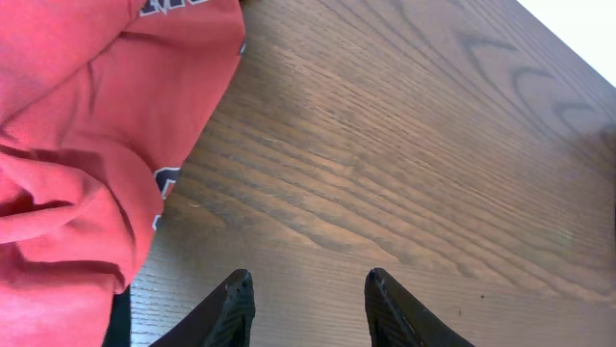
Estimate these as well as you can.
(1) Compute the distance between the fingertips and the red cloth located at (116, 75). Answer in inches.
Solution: 6.0
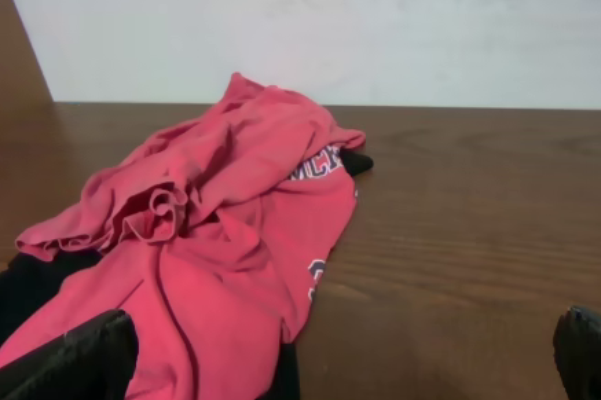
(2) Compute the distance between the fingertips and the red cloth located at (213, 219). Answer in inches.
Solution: 9.6
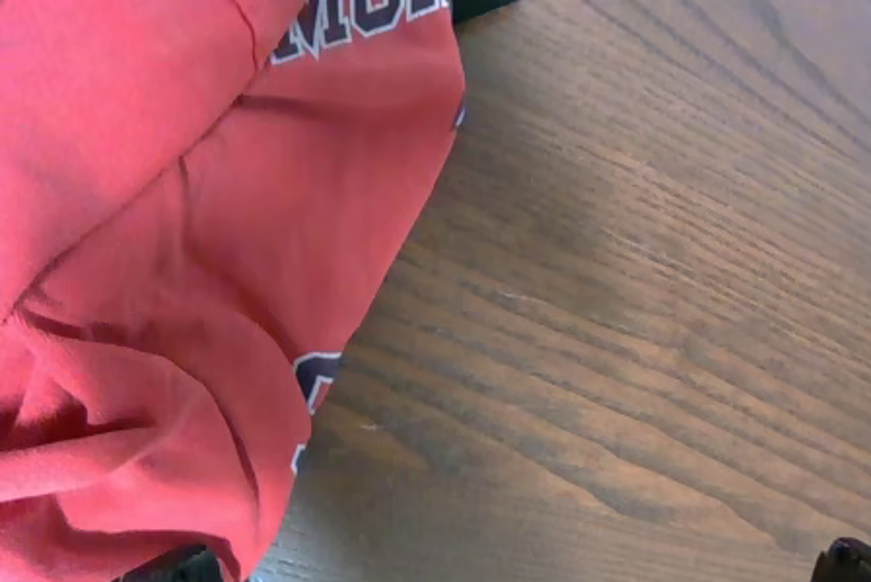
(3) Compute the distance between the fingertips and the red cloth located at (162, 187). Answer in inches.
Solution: 5.2
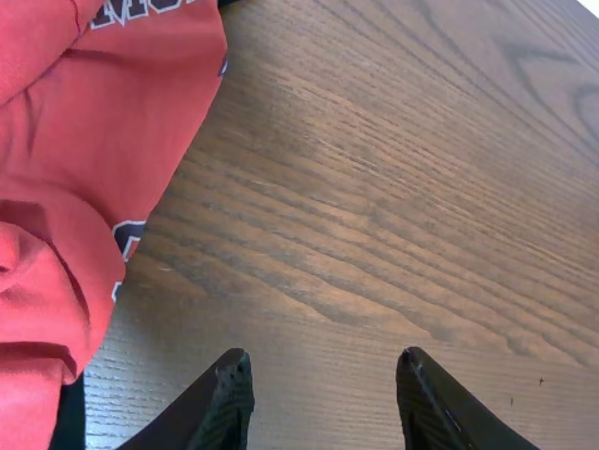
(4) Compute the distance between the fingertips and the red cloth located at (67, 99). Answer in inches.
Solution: 6.3
